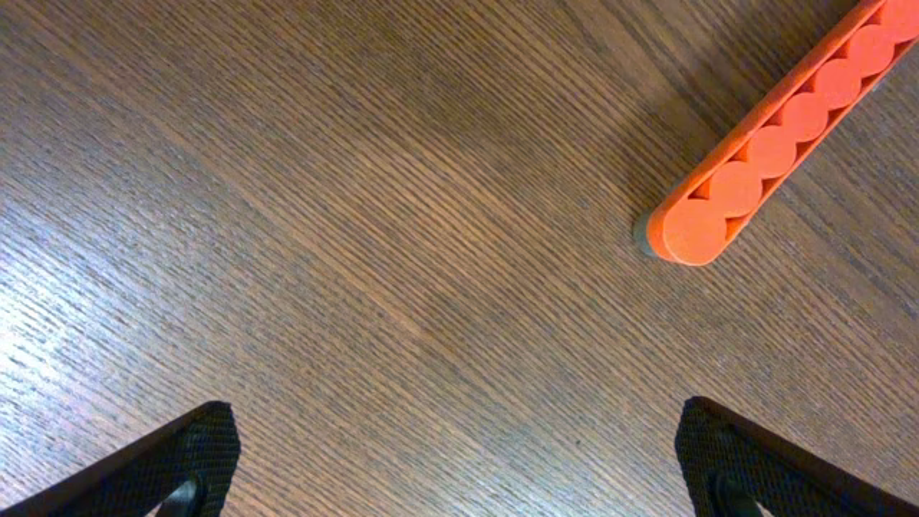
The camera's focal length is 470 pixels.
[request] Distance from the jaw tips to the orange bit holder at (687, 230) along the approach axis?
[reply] roughly 0.046 meters
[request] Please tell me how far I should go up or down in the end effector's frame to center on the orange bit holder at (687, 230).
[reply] up: 0.024 meters
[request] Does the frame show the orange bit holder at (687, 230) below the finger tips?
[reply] no
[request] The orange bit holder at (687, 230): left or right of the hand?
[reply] right
